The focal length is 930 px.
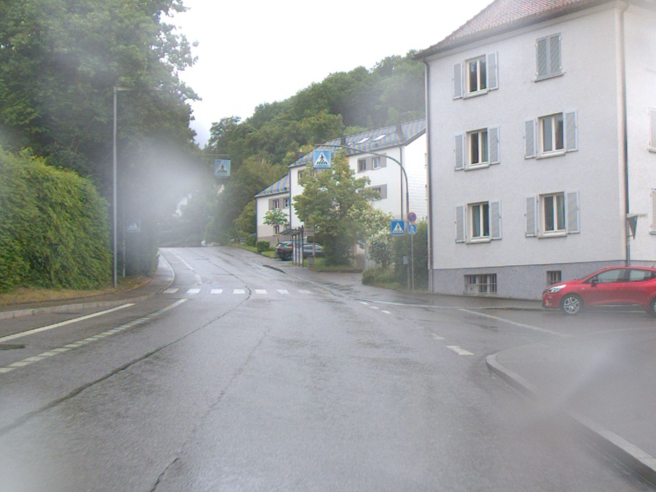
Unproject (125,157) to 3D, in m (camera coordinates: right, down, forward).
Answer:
(-8.76, -3.67, 41.24)

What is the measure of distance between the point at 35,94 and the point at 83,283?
37.3 feet

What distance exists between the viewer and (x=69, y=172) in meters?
38.6

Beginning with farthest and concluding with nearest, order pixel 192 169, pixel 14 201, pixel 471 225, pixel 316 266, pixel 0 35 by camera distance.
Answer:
pixel 316 266, pixel 192 169, pixel 0 35, pixel 471 225, pixel 14 201

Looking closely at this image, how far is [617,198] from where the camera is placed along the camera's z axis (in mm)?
31121

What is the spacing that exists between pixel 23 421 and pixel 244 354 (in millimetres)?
6034

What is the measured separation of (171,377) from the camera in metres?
11.9

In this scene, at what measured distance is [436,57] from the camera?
126 ft

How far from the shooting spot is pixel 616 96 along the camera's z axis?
31.2 meters

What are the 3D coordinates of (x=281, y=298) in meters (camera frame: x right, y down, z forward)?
(-1.73, 1.86, 34.84)

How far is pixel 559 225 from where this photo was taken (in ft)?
109

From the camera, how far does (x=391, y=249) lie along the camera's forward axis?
154 feet

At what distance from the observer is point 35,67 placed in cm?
3930

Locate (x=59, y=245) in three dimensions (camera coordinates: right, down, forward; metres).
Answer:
(-8.80, -0.02, 31.48)

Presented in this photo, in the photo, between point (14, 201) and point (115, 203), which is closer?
point (14, 201)

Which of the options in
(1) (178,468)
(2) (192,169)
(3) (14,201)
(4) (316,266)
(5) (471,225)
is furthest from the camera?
(4) (316,266)

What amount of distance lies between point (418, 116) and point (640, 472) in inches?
1277

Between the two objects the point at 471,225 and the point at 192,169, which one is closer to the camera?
the point at 471,225

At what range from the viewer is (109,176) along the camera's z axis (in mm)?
40892

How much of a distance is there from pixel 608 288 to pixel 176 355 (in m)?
16.3

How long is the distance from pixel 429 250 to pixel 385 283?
6.16 m

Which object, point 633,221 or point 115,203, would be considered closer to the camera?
point 633,221

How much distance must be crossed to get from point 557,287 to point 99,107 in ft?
69.9
